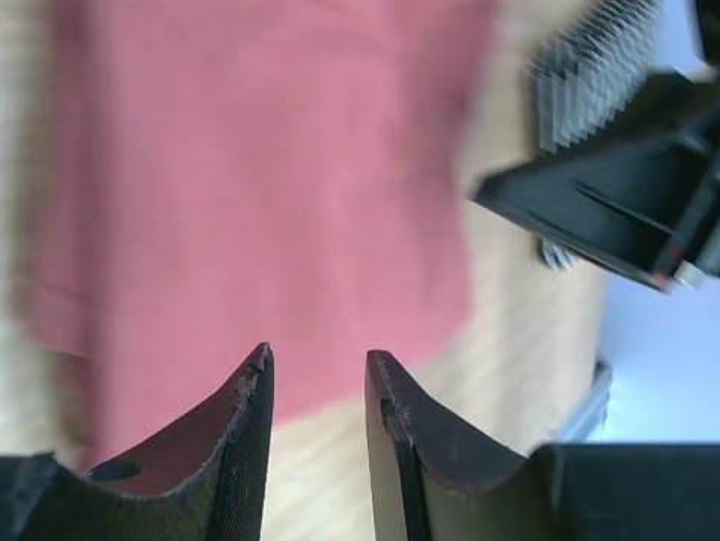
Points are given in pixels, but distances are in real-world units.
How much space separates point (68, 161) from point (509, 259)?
350 millimetres

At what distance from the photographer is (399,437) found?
0.087m

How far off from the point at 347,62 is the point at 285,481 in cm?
22.2

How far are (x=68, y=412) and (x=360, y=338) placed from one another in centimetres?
16.1

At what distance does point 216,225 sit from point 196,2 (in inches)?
3.36

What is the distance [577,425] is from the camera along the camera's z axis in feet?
2.359

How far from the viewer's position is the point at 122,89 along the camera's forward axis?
0.203m

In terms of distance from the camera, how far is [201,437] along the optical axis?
8.5cm

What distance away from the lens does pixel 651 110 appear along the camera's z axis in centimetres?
28.6

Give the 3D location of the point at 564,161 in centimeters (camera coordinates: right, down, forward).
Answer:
(8.8, -4.7, 25.9)

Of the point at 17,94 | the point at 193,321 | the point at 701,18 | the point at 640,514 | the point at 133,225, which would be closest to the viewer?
the point at 640,514

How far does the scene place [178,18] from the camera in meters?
0.213

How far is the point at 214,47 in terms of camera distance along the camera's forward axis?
22.7cm

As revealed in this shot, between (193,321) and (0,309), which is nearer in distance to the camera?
(0,309)

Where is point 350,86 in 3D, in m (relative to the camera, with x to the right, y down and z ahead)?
(-0.005, -0.089, 0.289)

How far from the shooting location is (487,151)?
1.319 feet

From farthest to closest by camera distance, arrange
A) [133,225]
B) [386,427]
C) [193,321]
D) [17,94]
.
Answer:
[193,321] → [133,225] → [17,94] → [386,427]

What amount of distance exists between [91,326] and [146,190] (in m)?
0.054

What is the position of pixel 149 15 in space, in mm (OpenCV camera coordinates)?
(-73, -89, 204)

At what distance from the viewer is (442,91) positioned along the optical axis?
0.347 m

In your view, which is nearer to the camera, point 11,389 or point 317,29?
point 11,389

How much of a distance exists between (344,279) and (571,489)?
0.278 metres

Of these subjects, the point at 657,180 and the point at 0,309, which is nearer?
the point at 0,309
